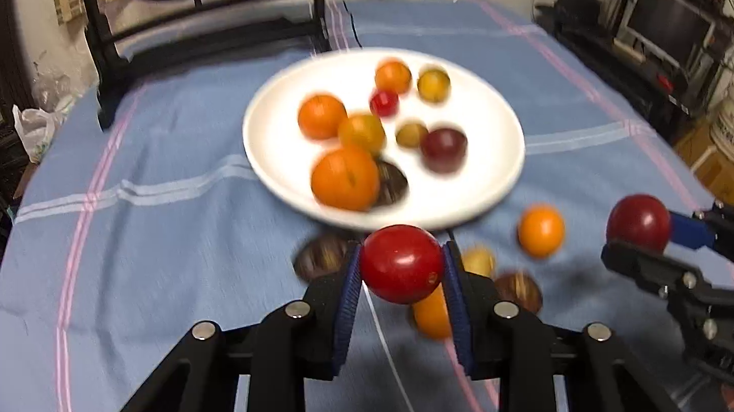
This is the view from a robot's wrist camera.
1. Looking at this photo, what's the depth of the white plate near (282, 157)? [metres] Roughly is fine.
About 0.26 m
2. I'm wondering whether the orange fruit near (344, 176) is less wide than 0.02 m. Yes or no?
No
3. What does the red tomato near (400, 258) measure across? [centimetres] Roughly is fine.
About 3 cm
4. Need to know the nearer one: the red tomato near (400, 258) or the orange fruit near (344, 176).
The red tomato
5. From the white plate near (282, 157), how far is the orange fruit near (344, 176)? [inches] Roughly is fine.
About 4 in
